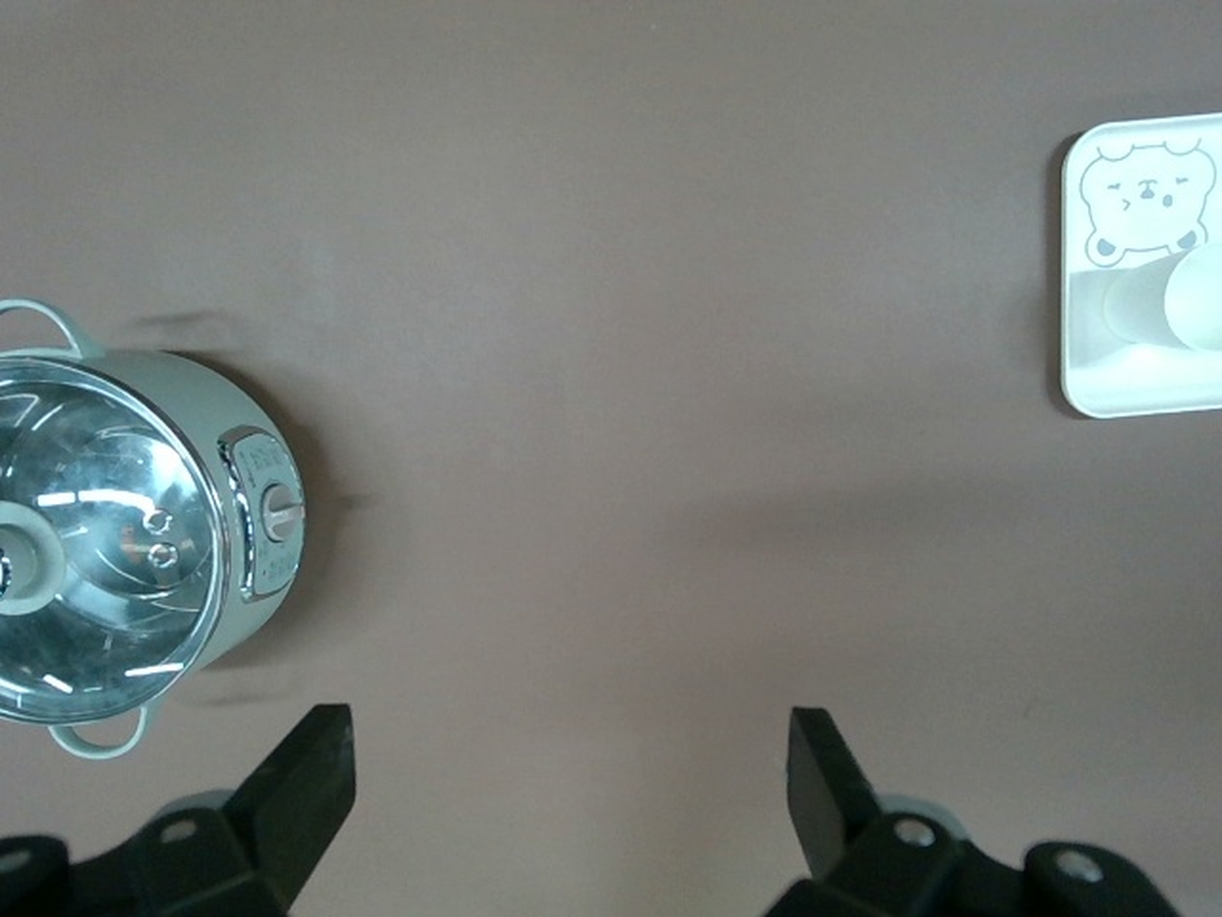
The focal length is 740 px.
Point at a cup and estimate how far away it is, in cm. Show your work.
Position in the image: (1165, 304)
Opposite edges: (1162, 258), (1162, 344)
Size in pixels = 344 - 258 = 86 px
Real size ≈ 6.5 cm
Depth = focal length * real size / size in pixels = 740 * 6.5 / 86 = 55.9 cm
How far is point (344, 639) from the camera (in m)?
0.62
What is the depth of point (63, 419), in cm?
51.6
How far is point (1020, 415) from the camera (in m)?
0.59
